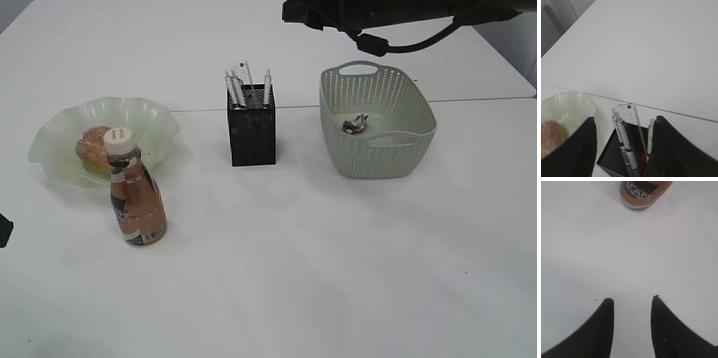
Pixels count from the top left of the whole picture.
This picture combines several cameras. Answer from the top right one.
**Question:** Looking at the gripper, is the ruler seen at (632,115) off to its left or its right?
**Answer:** Right, no doubt.

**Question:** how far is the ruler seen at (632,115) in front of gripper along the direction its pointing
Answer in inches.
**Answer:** Roughly 5.1 in.

